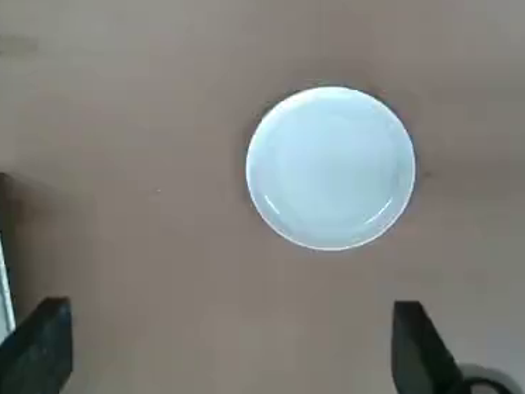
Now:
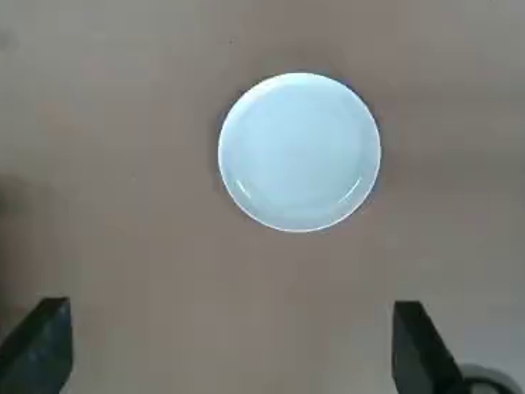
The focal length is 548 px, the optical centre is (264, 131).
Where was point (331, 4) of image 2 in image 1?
[367, 16]
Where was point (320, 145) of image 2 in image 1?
[352, 162]
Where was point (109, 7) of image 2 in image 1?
[139, 15]
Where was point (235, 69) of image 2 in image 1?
[266, 81]
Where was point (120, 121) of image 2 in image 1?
[148, 131]
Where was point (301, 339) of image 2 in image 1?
[327, 360]
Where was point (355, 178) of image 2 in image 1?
[387, 196]
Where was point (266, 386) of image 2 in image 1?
out of view
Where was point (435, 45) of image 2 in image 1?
[476, 60]
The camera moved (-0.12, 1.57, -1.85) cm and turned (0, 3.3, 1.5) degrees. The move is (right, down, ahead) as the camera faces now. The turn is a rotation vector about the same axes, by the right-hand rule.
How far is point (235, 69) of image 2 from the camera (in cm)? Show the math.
In image 1: (266, 81)
Lens distortion: small
Without the rotation = (266, 81) rotated by (0, -3.3, -1.5) degrees = (233, 81)
Shift in y = 81 − 69 = 12 px
Pixels from centre = 81 − 131 = -50 px
Depth = (focal length × move down − pixels from centre × move ahead) ÷ shift = (548 × 1.57 − (-50) × (-1.85)) ÷ 12 = (860.36 − 92.5) ÷ 12 = 767.86 ÷ 12 = 64.0 cm
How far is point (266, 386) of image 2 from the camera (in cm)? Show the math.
In image 1: out of view, so can't triangulate
Estimated depth ≈ 69.7 cm
